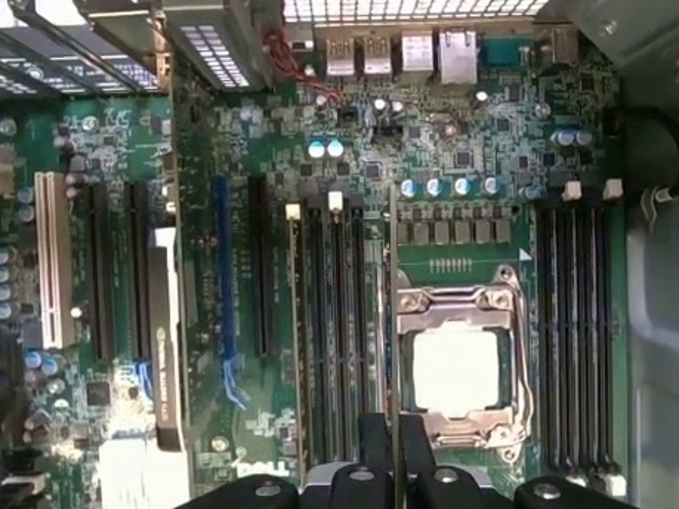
Give me the range from the camera to the CPU socket. Answer in inches. Round it. Leave out the unit. 11
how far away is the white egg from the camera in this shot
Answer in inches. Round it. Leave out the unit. no white egg visible
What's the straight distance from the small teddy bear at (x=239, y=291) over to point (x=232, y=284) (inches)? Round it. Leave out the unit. can't see any small teddy bear
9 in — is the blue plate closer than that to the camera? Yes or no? not in frame
